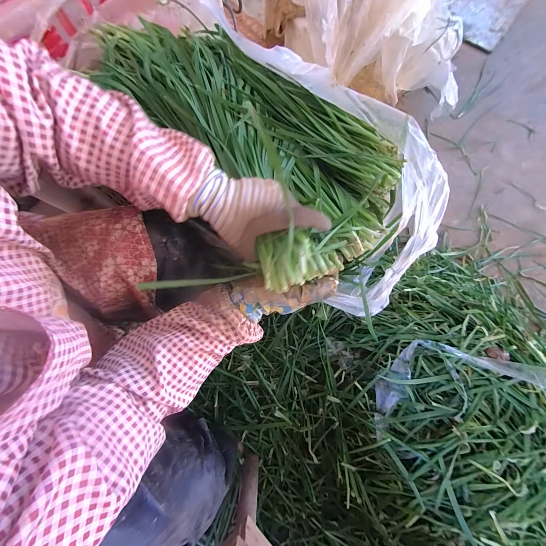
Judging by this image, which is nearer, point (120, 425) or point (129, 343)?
point (120, 425)

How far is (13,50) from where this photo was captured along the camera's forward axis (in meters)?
0.191

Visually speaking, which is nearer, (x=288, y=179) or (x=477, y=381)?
(x=288, y=179)

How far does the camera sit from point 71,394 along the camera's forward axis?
23.1cm

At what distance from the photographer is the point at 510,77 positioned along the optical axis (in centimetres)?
91.0

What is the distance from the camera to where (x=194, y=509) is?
0.927ft

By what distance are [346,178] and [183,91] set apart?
28.0 cm

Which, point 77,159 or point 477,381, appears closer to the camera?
point 77,159

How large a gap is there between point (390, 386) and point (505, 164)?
3.050 ft

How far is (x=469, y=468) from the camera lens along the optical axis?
39.4 centimetres

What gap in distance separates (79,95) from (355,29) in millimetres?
910

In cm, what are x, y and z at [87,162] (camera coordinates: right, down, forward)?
(-19.0, -11.2, 24.3)

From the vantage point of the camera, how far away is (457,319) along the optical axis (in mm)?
523

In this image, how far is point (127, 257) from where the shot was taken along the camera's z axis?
32.4 cm

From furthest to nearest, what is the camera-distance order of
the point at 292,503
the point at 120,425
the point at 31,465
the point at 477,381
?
the point at 292,503, the point at 477,381, the point at 120,425, the point at 31,465

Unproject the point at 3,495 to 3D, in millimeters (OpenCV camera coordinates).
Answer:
(-159, 131, 140)

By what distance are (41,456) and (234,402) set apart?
0.488 m

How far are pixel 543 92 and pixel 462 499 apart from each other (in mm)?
1372

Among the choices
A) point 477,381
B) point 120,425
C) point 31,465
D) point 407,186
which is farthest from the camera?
point 477,381

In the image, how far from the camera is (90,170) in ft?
0.811

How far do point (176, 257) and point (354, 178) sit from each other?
316 mm

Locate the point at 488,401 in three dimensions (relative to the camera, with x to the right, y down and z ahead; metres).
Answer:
(0.387, 0.231, 0.429)

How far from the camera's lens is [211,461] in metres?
0.324
